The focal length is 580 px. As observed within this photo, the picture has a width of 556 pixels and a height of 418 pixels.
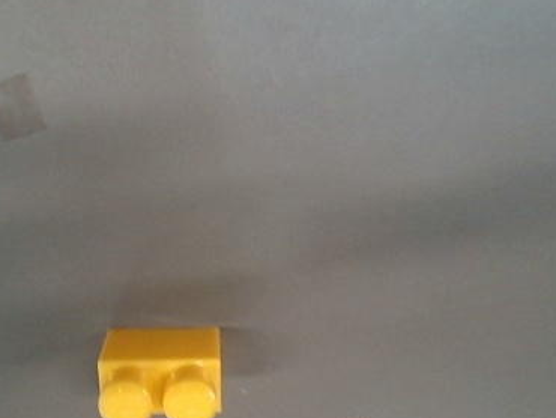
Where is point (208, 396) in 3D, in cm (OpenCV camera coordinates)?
(-3.5, 9.2, 28.3)

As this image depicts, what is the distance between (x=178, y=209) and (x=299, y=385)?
0.128m

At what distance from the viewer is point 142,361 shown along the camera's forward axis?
0.289 metres

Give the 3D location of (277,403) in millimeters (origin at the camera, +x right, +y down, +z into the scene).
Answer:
(-1, 115, 345)

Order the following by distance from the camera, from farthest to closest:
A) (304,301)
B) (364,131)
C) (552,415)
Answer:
(552,415), (304,301), (364,131)

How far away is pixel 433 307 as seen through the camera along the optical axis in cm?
34.2

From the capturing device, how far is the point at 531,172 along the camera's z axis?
329 millimetres

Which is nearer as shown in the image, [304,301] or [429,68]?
[429,68]

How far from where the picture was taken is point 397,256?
33.1cm

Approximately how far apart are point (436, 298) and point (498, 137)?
0.094 metres

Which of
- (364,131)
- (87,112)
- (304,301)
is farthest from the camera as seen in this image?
(304,301)

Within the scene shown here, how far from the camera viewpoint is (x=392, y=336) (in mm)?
343

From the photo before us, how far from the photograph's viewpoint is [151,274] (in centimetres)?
31.4

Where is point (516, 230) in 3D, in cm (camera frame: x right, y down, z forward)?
(13.0, 1.2, 33.7)

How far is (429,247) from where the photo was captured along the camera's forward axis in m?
0.332

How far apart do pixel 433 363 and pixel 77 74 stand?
256 mm

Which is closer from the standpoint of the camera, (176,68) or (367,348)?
(176,68)

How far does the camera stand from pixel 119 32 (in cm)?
28.0

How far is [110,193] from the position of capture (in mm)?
299

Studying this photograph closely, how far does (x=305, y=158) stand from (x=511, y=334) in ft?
0.531

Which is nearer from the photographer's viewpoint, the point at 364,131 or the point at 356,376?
the point at 364,131

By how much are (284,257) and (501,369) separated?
0.149 meters

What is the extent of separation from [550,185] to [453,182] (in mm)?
54
